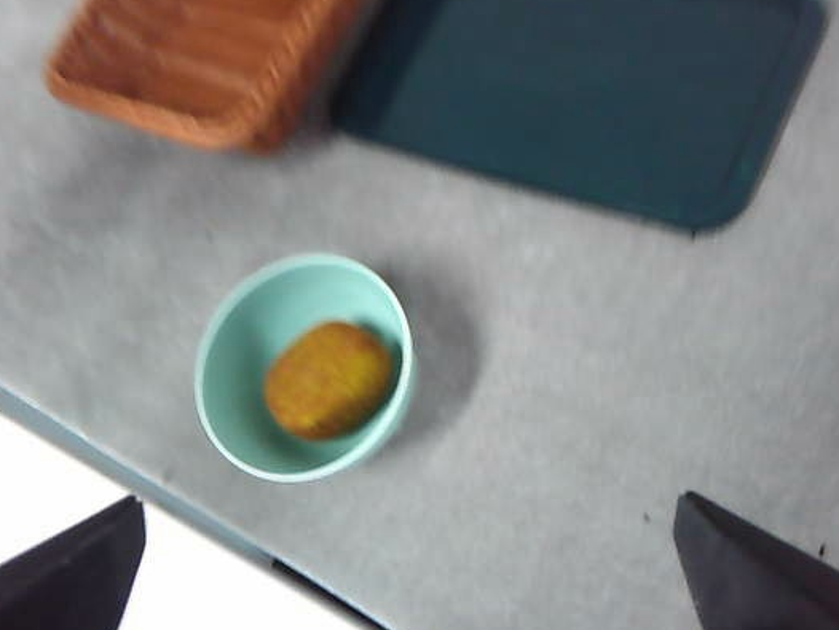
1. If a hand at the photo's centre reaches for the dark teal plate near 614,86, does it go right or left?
right
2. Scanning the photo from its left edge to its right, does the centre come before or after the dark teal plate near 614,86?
before
